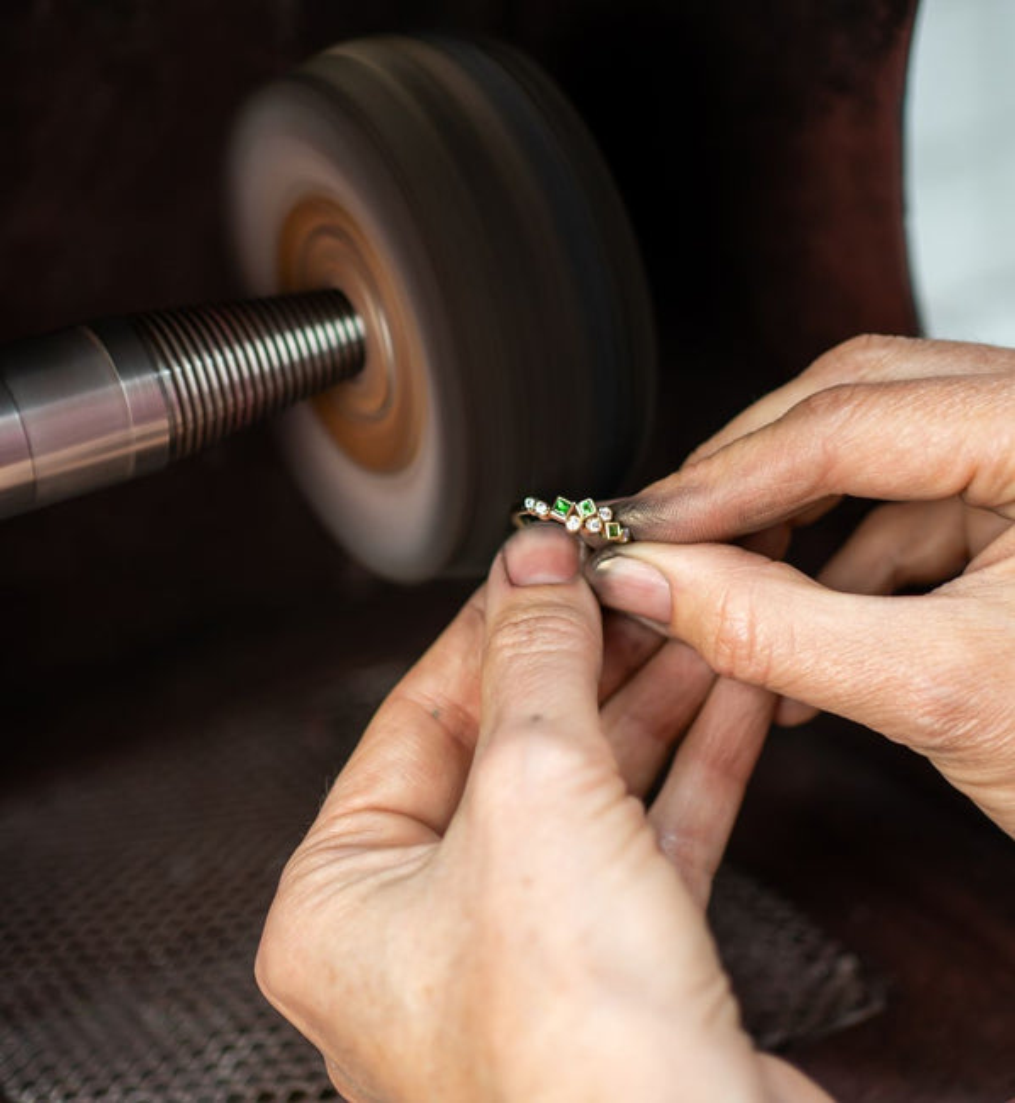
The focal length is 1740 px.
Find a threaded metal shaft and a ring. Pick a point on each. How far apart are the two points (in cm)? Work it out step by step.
Threaded metal shaft: at (248, 360), depth ≈ 36.2 cm
Ring: at (574, 518), depth ≈ 29.6 cm
Offset across the image ≈ 7.4 cm
Depth offset = 36.2 - 29.6 = 6.6 cm
Straight-line distance = √(offset across the image² + depth offset²) = √(7.4² + 6.6²) = 9.9 cm
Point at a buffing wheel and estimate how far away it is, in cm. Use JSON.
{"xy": [445, 292], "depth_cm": 36.1}
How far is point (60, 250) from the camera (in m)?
0.39
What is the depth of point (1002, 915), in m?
0.37
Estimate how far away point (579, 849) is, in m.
0.24
